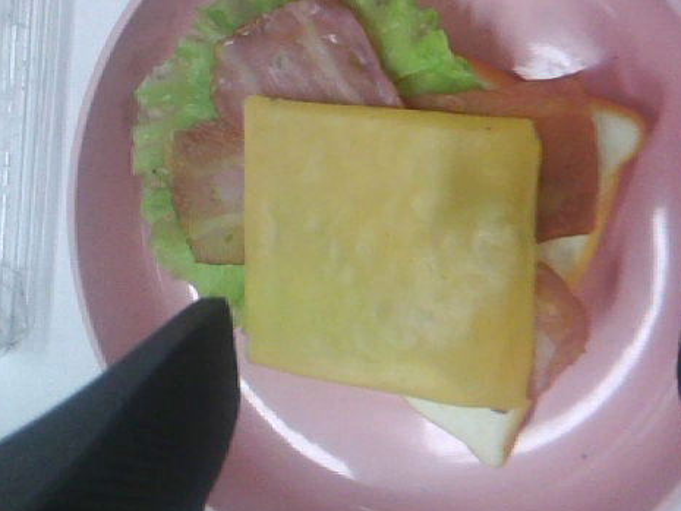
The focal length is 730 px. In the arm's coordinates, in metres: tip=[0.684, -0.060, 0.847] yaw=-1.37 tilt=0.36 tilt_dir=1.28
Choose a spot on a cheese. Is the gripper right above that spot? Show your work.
Cheese: at (390, 218)
Spot straight below the gripper: (522, 223)
Gap right in the picture ≈ -0.034 m
Gap up in the picture ≈ -0.001 m
Picture right, in the arm's axes = (cos(yaw), sin(yaw)) = (cos(-1.37), sin(-1.37)) = (0.199, -0.980)
Picture up, in the arm's axes = (-sin(yaw), cos(yaw)) = (0.980, 0.199)
Move = gap right × picture right + gap up × picture up = -0.034 × (0.199, -0.980) + (-0.001) × (0.980, 0.199) = (-0.008, 0.033) m
New position = tip + move = (0.684, -0.060) + (-0.008, 0.033) = (0.676, -0.027) m
Length of the move = √((-0.008)² + 0.033²) = 0.034 m
Lined up (within 0.02 m)? 0.034 ≥ 0.02, so no
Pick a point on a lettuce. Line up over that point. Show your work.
Lettuce: at (412, 47)
Spot straight below the gripper: (522, 223)
Gap right in the picture ≈ -0.034 m
Gap up in the picture ≈ 0.042 m
Picture right, in the arm's axes = (cos(yaw), sin(yaw)) = (cos(-1.37), sin(-1.37)) = (0.199, -0.980)
Picture up, in the arm's axes = (-sin(yaw), cos(yaw)) = (0.980, 0.199)
Move = gap right × picture right + gap up × picture up = -0.034 × (0.199, -0.980) + 0.042 × (0.980, 0.199) = (0.034, 0.042) m
New position = tip + move = (0.684, -0.060) + (0.034, 0.042) = (0.718, -0.018) m
Length of the move = √(0.034² + 0.042²) = 0.054 m
Lined up before the move (within 0.02 m)? 0.054 ≥ 0.02, so no
